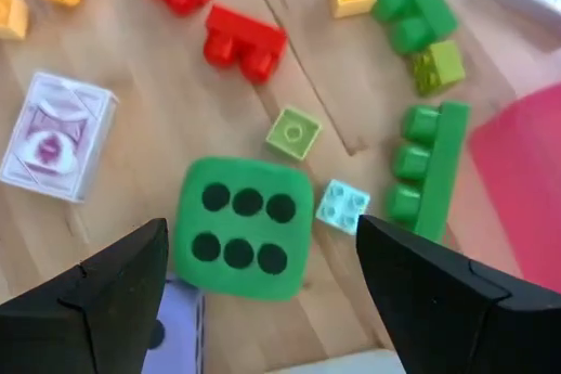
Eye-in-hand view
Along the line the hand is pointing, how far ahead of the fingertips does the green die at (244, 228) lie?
8.4 centimetres
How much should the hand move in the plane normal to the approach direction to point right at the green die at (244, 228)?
0.6 centimetres left, 4.3 centimetres down
